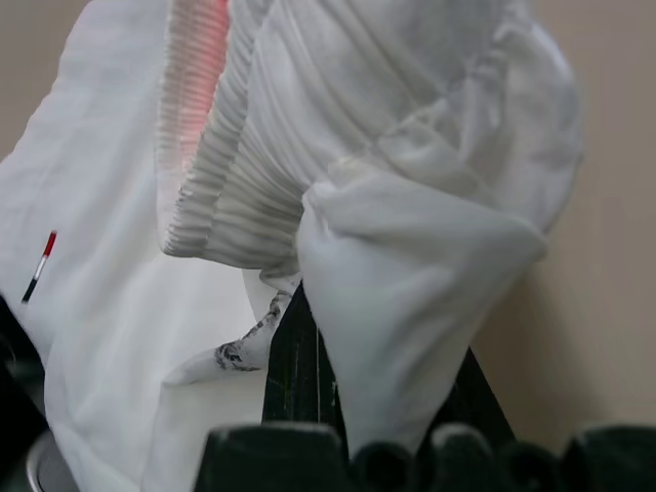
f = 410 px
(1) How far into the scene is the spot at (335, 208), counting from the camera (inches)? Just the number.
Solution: 2.8
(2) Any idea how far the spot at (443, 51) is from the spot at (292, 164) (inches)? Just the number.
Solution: 1.3
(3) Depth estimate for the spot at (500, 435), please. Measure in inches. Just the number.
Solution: 2.4
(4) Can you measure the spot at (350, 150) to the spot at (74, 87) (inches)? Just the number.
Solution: 9.5
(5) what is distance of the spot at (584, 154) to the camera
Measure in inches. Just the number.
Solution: 6.9
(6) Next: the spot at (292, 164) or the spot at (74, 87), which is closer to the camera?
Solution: spot at (292, 164)
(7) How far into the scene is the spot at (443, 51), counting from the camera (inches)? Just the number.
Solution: 2.8
